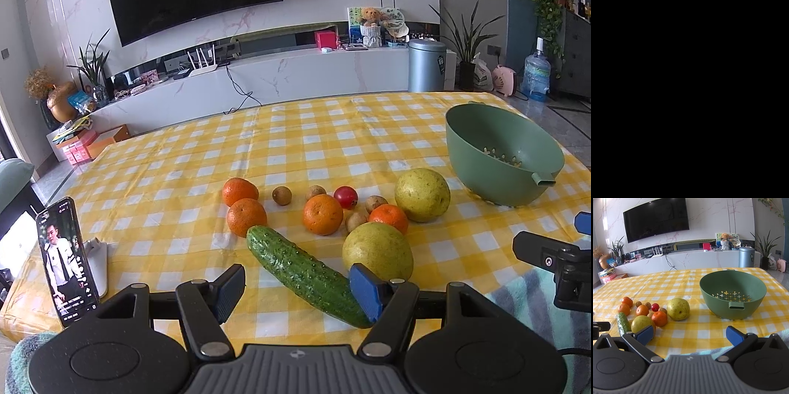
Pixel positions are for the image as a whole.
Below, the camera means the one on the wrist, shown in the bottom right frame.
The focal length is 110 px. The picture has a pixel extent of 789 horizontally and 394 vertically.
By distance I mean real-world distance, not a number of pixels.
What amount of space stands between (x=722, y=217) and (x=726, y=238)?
415mm

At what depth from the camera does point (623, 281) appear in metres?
0.692

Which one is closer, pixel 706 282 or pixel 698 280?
pixel 706 282

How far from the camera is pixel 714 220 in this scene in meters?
1.608

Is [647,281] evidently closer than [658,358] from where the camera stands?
No

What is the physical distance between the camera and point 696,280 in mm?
534

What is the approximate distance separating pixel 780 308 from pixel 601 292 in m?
0.955

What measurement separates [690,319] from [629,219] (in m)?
2.281

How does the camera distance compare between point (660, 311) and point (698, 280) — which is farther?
point (698, 280)

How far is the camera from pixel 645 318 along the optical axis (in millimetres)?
254

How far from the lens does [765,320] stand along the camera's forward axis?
0.877 ft

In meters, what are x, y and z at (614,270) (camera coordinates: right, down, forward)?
(-1.617, -0.561, 1.938)

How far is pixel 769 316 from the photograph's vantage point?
0.277 metres

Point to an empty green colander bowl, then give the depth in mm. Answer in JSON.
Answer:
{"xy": [732, 294], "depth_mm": 395}

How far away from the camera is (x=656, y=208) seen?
145.3 centimetres

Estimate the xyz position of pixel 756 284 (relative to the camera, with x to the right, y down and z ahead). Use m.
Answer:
(0.210, -0.038, 0.322)

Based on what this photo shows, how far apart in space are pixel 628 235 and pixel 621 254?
509mm

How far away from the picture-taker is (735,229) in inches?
65.11
